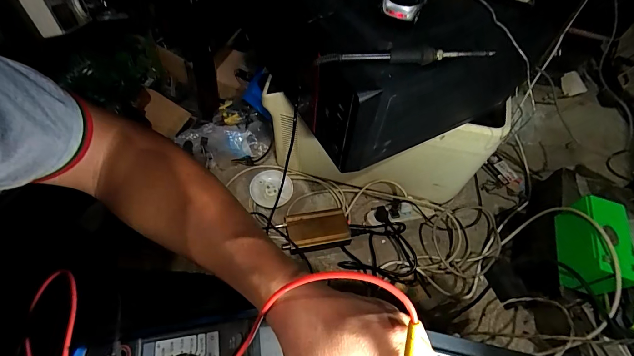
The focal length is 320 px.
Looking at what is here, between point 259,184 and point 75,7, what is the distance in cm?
50.0

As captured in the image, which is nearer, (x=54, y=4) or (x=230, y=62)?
(x=54, y=4)

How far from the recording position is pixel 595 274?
512 millimetres

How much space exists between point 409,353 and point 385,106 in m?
0.30

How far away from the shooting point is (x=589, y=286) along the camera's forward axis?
534mm

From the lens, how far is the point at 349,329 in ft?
0.62

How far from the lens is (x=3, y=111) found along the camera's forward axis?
0.20m

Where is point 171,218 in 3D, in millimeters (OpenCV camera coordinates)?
(-117, 33, 257)

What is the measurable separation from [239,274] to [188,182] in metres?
0.09

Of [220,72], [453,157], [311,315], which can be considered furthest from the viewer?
[220,72]

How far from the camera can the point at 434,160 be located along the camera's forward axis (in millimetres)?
679

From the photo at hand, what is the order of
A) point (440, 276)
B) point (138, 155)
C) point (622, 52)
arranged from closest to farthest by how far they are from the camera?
point (138, 155) → point (440, 276) → point (622, 52)

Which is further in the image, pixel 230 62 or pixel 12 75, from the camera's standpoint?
pixel 230 62

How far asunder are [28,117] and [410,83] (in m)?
0.36

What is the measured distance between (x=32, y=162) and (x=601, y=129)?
4.224ft

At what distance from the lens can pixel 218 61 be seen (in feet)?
3.15

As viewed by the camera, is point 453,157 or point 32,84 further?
point 453,157

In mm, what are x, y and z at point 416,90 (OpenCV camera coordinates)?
(125, -111, 404)

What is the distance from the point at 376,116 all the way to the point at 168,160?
0.25m

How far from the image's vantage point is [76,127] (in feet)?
0.79

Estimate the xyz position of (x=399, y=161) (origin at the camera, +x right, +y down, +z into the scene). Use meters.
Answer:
(0.184, -0.036, 0.715)

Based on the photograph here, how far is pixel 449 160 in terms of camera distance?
67.2 cm

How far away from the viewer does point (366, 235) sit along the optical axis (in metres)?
0.81
